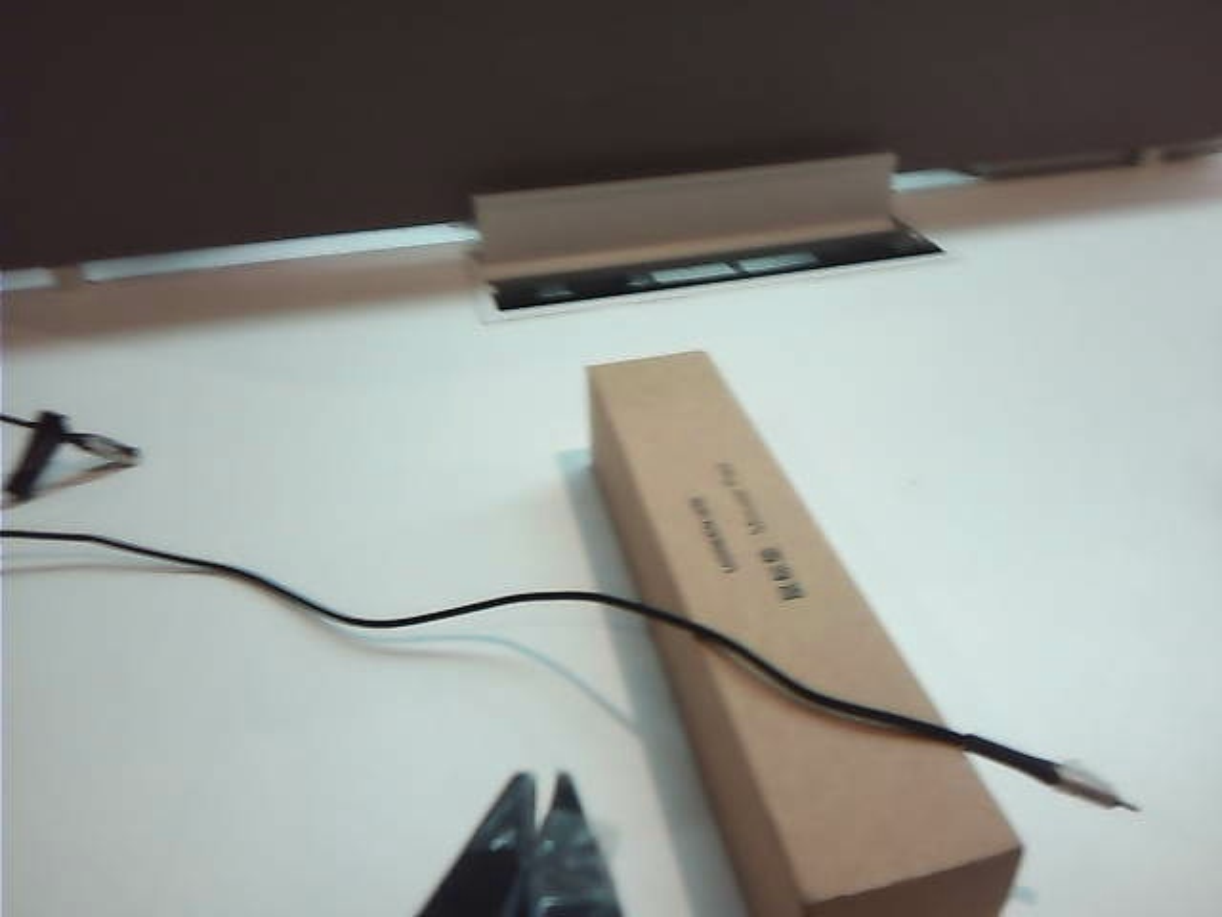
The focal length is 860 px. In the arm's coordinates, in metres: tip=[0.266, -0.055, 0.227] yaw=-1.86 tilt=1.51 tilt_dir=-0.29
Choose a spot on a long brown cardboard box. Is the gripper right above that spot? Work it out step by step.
Long brown cardboard box: at (850, 820)
Where the gripper would land: below the image
Error right in the image ≈ 0.066 m
Error up in the image ≈ 0.094 m
Image right, in the arm's axes = (cos(yaw), sin(yaw)) = (cos(-1.86), sin(-1.86)) = (-0.285, -0.958)
Image up, in the arm's axes = (-sin(yaw), cos(yaw)) = (0.958, -0.285)
Move = error right × image right + error up × image up = 0.066 × (-0.285, -0.958) + 0.094 × (0.958, -0.285) = (0.071, -0.090) m
New position = tip + move = (0.266, -0.055) + (0.071, -0.090) = (0.337, -0.145) m
Length of the move = √(0.071² + (-0.090)²) = 0.115 m
Lined up (within 0.02 m)? 0.115 ≥ 0.02, so no
